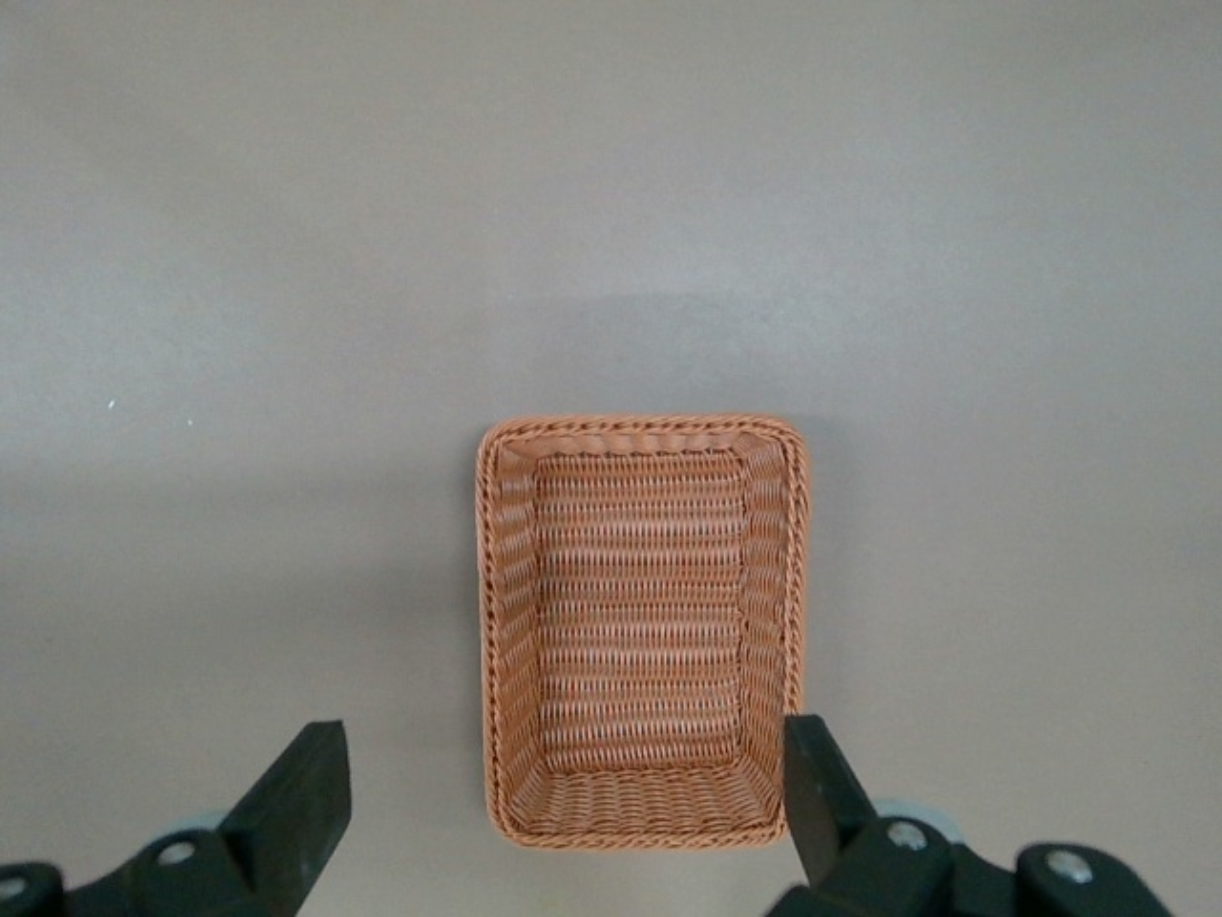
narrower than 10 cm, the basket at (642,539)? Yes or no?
no

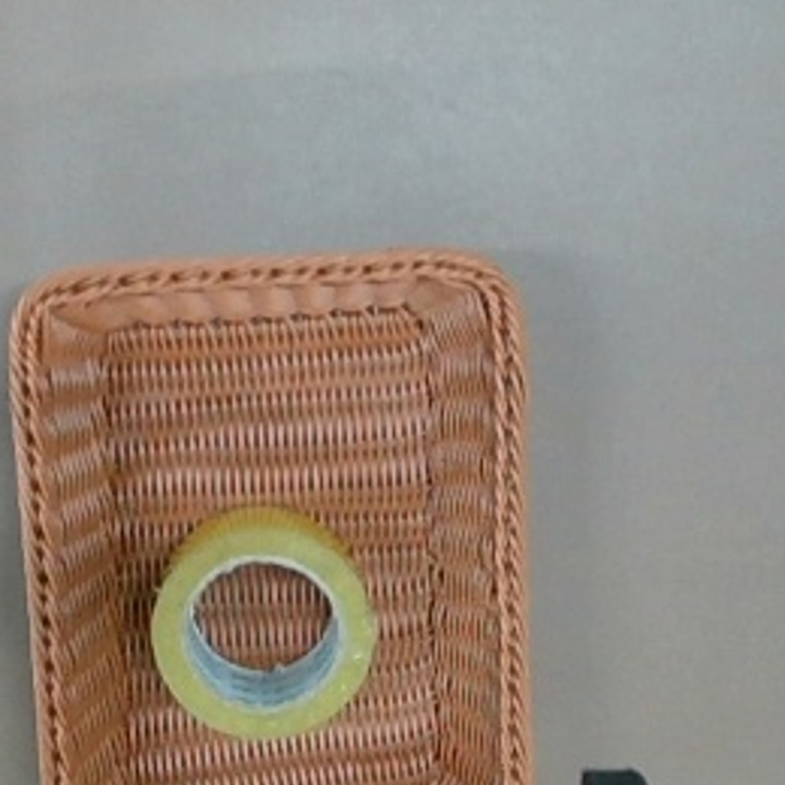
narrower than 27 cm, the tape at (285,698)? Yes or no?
yes

